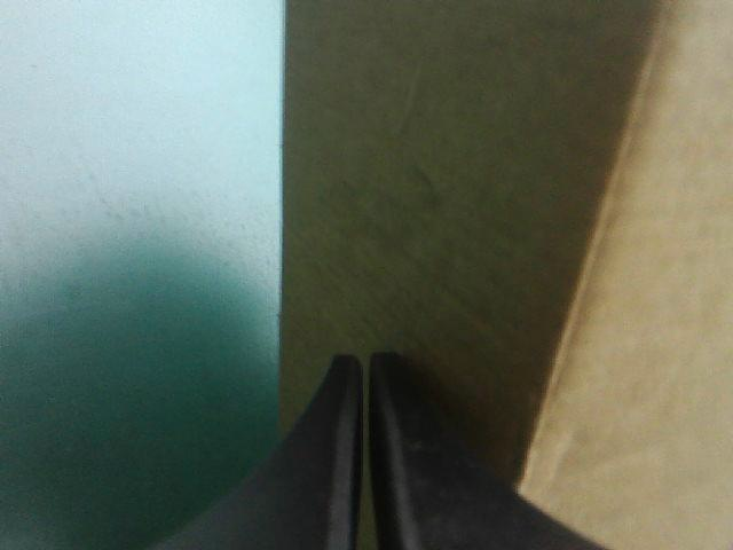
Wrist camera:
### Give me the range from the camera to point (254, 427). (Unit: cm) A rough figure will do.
Roughly 37 centimetres from the viewpoint.

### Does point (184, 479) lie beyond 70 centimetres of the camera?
no

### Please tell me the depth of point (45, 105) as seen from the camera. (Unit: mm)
It's about 334 millimetres away.

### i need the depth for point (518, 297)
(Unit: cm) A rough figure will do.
Approximately 9 centimetres.

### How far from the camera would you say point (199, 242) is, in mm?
Looks like 385 millimetres.

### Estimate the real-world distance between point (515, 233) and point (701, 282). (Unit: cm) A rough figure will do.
~3 centimetres

